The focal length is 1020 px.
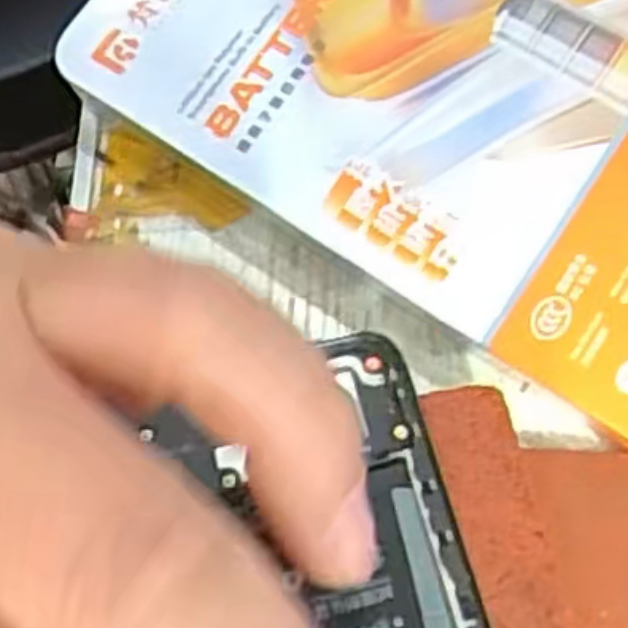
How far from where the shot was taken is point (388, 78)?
0.230m

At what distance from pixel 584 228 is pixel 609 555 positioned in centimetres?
6.7

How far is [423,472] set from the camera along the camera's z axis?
177 millimetres

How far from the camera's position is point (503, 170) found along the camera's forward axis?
22.1 centimetres

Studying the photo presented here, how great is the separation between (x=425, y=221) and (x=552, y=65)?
4.7 centimetres

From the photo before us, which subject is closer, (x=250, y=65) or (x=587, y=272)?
(x=587, y=272)

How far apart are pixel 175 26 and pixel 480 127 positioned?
3.04 inches

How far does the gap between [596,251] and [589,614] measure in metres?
0.072

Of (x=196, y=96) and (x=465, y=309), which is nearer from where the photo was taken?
(x=465, y=309)

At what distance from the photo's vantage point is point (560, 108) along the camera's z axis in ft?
0.728

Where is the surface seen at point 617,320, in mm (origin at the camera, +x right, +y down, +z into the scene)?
(63, 1, 209)

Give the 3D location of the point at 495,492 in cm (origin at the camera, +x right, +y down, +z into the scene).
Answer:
(3.2, 3.1, 18.3)

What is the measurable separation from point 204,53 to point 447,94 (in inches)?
2.29

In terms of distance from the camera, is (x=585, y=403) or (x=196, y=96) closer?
(x=585, y=403)

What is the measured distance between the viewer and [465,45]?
9.00 inches

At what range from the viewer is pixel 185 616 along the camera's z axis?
0.345ft

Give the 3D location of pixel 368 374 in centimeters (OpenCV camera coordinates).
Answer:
(1.0, 1.1, 18.5)

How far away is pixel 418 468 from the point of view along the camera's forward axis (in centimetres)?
17.8

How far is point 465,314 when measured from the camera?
21.5 centimetres

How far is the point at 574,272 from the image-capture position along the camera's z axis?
212 mm
